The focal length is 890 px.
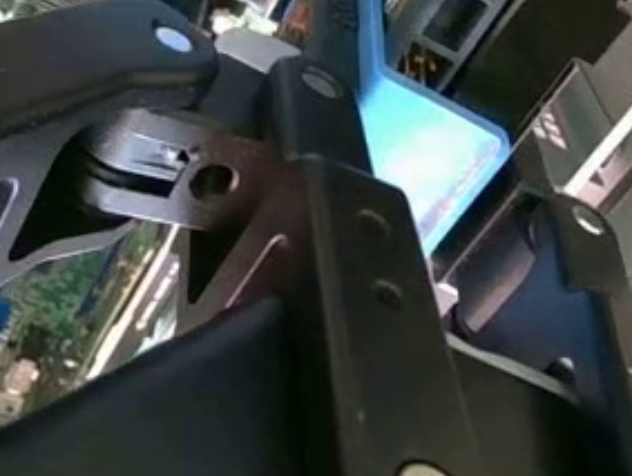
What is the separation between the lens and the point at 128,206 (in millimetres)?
106

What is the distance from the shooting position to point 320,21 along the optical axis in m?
0.136

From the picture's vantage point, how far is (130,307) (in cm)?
33.0

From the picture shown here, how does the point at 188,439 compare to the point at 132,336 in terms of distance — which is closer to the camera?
the point at 188,439

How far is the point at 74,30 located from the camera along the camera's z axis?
0.099m

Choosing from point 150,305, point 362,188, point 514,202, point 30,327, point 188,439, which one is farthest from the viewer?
point 30,327

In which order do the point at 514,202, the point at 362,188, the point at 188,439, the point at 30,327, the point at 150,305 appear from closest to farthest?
1. the point at 188,439
2. the point at 362,188
3. the point at 514,202
4. the point at 150,305
5. the point at 30,327

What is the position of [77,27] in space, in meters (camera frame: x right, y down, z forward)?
(-0.028, -0.024, 0.100)

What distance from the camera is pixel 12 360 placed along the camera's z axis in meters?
0.420

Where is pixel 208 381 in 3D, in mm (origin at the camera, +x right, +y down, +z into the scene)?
(-9, 11, 74)

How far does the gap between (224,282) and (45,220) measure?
22 millimetres

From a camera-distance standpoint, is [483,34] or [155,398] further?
[483,34]

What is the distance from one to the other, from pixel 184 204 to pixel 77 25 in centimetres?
2.6

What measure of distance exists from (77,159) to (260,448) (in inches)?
1.83

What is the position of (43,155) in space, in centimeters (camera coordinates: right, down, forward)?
(-2.9, -0.9, 9.3)

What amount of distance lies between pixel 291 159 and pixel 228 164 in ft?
0.056

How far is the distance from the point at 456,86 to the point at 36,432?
0.091 metres

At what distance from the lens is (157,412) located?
0.227 feet

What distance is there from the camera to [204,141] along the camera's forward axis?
10.6cm

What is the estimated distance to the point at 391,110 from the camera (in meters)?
0.128

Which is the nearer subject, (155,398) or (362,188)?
(155,398)

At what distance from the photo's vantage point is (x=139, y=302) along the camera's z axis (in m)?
0.325

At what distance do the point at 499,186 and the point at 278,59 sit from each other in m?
0.040
